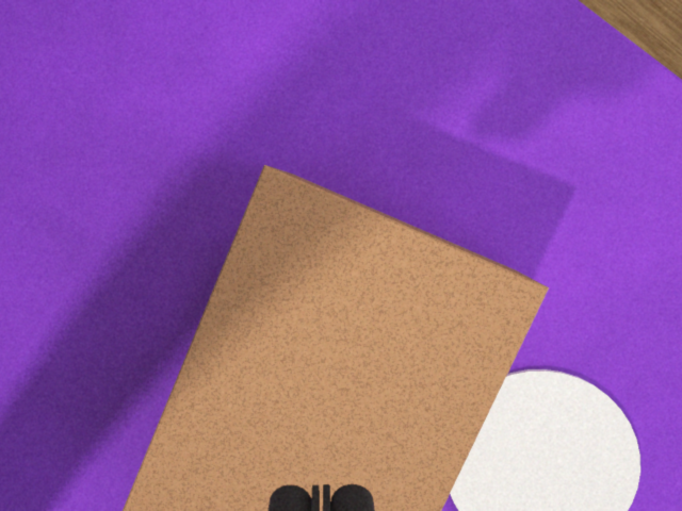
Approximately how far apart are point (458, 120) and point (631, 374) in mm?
158

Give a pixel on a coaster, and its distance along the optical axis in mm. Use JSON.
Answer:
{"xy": [550, 449], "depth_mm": 322}

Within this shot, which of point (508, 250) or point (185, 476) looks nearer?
point (185, 476)

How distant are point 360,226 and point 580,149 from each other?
5.28 inches

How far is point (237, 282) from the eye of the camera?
10.23 inches

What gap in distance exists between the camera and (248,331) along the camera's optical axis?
26.1cm

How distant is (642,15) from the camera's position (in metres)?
1.18

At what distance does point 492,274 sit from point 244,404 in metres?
0.12

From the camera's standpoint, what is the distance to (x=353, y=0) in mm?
317

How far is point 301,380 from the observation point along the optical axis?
26.1 cm

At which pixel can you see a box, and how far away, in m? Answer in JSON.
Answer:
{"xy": [335, 360], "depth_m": 0.259}

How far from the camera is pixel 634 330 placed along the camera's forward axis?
1.042 feet

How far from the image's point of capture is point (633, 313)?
0.32 metres

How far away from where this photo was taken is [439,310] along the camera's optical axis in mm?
253

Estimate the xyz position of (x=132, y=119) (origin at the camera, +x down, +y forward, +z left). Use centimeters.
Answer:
(-7.4, 33.3, 11.4)

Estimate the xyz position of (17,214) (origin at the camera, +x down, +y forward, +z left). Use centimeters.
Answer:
(-2.3, 34.3, 18.4)

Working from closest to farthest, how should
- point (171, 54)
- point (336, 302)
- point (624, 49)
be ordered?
point (336, 302), point (624, 49), point (171, 54)

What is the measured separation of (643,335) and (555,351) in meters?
0.04
